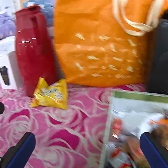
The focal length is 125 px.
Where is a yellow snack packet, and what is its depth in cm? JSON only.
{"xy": [50, 96], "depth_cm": 32.2}
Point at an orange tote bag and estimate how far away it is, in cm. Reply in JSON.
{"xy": [108, 37], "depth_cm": 30.1}
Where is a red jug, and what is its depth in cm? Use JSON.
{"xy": [34, 51], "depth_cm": 32.1}
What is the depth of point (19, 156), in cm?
7.6
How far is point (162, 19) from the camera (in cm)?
19.6
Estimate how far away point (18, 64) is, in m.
0.353
